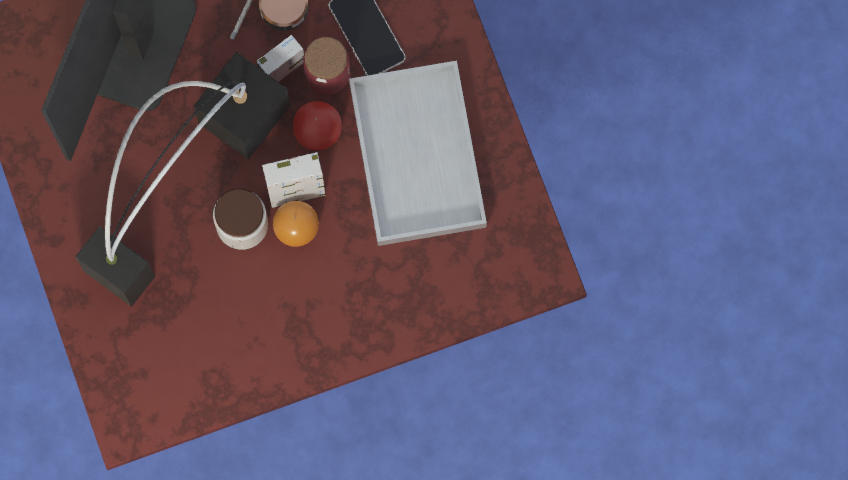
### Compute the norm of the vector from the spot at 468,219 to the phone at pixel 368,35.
0.37 meters

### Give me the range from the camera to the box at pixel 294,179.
4.57 meters

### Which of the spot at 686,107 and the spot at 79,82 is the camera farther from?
the spot at 686,107

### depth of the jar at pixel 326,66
4.67 meters

